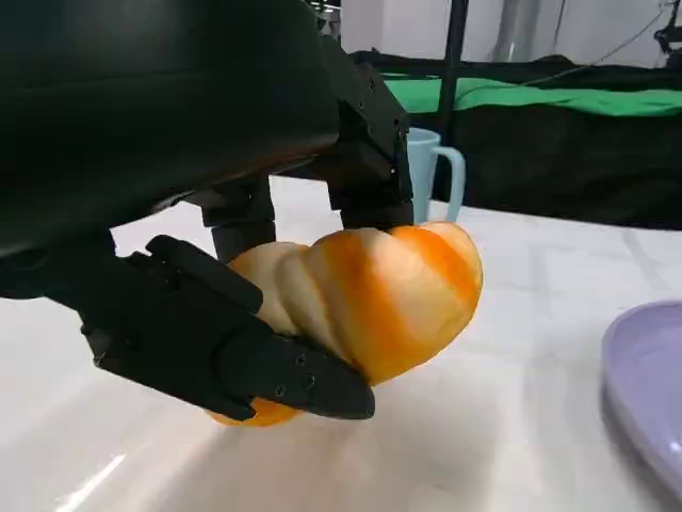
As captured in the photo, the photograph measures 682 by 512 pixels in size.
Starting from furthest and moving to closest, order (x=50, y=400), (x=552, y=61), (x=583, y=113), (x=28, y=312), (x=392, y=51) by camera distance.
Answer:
(x=392, y=51), (x=552, y=61), (x=583, y=113), (x=28, y=312), (x=50, y=400)

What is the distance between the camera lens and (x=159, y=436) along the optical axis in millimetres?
185

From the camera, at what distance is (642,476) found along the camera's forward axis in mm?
172

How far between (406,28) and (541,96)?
73.2 cm

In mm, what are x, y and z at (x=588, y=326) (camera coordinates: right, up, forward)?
(157, -45, 270)

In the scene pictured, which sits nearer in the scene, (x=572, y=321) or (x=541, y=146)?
(x=572, y=321)

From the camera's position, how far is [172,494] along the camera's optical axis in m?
0.161

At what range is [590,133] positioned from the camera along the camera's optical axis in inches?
22.63

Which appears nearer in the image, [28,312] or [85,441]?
[85,441]

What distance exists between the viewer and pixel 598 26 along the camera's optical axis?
1335 mm

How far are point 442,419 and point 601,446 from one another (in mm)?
70

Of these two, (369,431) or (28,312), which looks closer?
(369,431)

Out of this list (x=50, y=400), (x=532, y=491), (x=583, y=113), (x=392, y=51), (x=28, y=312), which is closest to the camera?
(x=532, y=491)

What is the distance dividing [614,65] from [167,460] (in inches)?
43.09

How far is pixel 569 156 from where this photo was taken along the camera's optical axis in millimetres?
585

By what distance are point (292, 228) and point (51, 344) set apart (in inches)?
8.68

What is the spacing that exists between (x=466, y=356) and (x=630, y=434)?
8.8 cm

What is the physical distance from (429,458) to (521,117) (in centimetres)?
56.1

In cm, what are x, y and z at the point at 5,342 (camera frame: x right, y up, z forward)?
(-19.8, -5.0, 24.1)

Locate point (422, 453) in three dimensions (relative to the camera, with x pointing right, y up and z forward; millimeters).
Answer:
(33, -85, 181)

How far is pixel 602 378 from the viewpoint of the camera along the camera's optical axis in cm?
22.6

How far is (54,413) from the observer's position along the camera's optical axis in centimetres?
19.5

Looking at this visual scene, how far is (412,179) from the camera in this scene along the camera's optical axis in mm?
327
